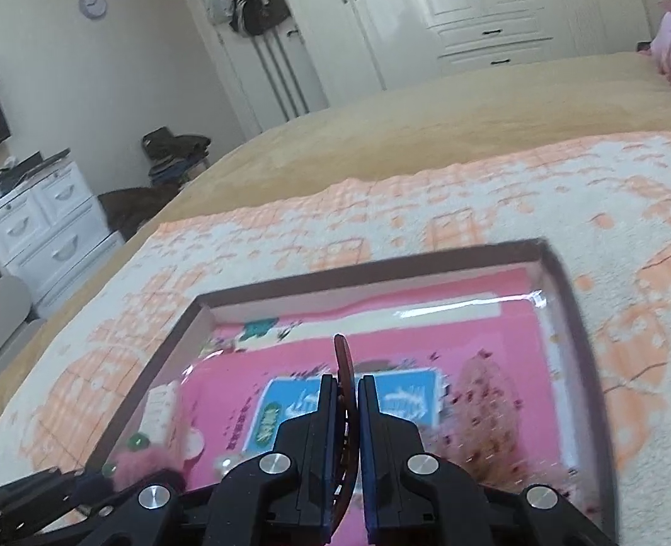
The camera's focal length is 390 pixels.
which one is more distant point (x=286, y=91) or point (x=227, y=316)
1. point (x=227, y=316)
2. point (x=286, y=91)
Answer: 2
which one is more distant point (x=172, y=105) or point (x=193, y=470)
1. point (x=193, y=470)
2. point (x=172, y=105)
Answer: 2
which one is more distant point (x=563, y=388) or point (x=64, y=113)
1. point (x=563, y=388)
2. point (x=64, y=113)
Answer: 2
Need depth of point (x=130, y=397) from the camera.
1. 6.4 inches
2. 10.1 inches
Answer: 2
Point (x=563, y=388) to point (x=286, y=91), how far?
1. 128.3 inches
2. 75.7 inches
Answer: 1
how far point (x=172, y=105) from point (x=227, y=316)
1. 164.0 inches
2. 256.8 inches
3. 104.8 inches
Answer: 3
Between point (x=64, y=113) and point (x=130, y=397), how far is it?
1. 141.5 inches
2. 83.6 inches
Answer: 2
